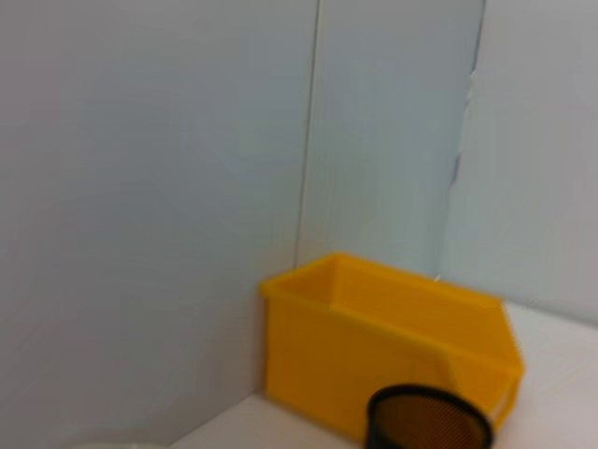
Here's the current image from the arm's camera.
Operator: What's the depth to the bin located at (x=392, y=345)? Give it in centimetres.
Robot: The range from the camera to the bin located at (x=392, y=345) is 46.6 centimetres.
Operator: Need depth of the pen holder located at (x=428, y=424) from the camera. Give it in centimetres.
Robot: The distance from the camera to the pen holder located at (x=428, y=424) is 41.9 centimetres.
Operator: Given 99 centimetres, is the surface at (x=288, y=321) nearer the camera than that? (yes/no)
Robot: yes
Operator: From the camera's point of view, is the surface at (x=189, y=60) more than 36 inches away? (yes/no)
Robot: no
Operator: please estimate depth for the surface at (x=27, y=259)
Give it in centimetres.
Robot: In this image, the depth of the surface at (x=27, y=259) is roughly 34.2 centimetres.
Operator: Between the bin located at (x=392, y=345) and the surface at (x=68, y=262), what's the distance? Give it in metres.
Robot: The distance of the bin located at (x=392, y=345) from the surface at (x=68, y=262) is about 0.257 metres.
